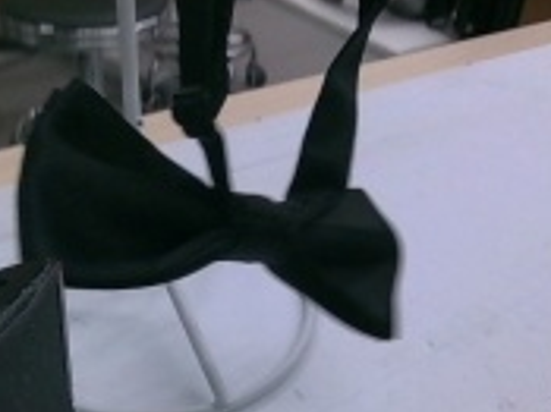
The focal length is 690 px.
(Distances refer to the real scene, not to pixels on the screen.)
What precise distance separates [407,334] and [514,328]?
0.163ft

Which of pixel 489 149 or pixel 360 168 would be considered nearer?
pixel 360 168

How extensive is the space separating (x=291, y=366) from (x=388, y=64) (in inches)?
14.18

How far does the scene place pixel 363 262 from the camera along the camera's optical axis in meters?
0.174

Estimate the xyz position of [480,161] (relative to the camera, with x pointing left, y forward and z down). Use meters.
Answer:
(-0.124, 0.424, -0.026)

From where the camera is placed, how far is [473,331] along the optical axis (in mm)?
297

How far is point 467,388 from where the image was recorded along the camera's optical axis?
0.880 feet

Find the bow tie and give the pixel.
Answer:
(212,224)

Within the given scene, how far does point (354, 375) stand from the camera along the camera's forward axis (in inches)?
10.56

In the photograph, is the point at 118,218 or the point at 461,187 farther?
the point at 461,187

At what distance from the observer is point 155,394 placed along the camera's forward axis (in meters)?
0.251

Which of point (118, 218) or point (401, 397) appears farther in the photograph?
point (401, 397)

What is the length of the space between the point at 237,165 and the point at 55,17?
928mm

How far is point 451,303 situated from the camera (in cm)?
31.1

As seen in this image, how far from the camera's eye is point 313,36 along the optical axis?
2431 millimetres

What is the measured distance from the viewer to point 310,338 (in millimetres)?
283

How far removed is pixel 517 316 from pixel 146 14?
1084mm

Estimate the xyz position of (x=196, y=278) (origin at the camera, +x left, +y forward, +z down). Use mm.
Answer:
(36, 310, 33)
